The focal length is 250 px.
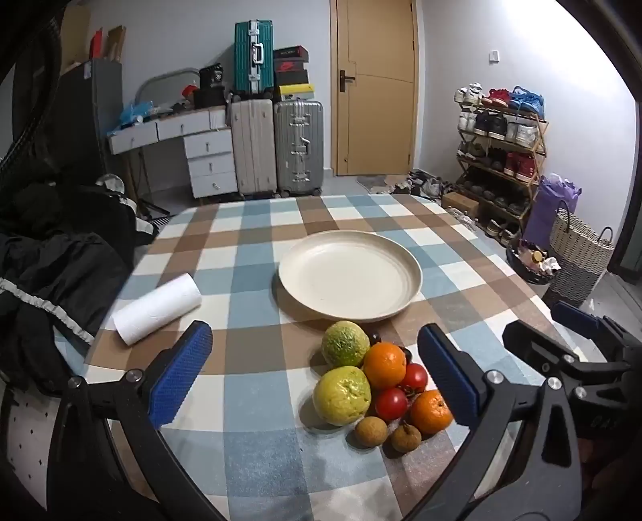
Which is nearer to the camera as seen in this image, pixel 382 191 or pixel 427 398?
pixel 427 398

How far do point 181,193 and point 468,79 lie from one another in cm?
278.3

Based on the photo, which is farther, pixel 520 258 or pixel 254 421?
pixel 520 258

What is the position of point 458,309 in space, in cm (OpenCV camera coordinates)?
(19.6, 7.9, 28.7)

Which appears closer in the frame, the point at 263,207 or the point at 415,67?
the point at 263,207

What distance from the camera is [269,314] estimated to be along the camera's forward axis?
0.966 ft

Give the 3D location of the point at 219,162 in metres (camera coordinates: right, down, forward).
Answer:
(-0.687, -0.647, 1.613)

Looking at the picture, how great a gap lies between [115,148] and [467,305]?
214.4cm

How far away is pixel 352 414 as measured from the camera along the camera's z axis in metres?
0.16

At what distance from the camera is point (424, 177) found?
2164 millimetres

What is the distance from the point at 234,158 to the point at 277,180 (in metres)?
0.38

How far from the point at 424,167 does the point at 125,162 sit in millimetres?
2913

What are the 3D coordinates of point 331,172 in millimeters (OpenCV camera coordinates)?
(168, -797, 2366)

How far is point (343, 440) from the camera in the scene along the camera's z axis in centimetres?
16.4

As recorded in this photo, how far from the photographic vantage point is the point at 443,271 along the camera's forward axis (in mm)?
357

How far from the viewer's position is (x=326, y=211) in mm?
549

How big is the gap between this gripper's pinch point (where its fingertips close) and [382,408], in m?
0.12

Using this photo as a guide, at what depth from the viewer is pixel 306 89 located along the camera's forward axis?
155.8 cm

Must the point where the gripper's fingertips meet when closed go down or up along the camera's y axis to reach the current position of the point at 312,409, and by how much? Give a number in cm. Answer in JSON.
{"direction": "down", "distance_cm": 10.9}

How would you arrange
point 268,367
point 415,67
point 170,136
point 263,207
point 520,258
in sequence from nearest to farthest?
point 268,367
point 263,207
point 520,258
point 170,136
point 415,67

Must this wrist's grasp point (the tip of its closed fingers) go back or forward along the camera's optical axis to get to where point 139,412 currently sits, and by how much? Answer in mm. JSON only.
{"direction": "back", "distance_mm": 86}

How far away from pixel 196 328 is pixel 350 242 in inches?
13.31

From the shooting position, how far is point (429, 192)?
1899 mm

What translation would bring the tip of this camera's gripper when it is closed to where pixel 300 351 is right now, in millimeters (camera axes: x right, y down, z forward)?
(-14, 72, 117)

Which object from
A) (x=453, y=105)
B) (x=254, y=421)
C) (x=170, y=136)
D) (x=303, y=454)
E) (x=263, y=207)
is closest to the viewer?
(x=303, y=454)

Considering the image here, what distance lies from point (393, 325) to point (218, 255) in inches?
11.95

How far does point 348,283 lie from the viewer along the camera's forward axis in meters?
0.34
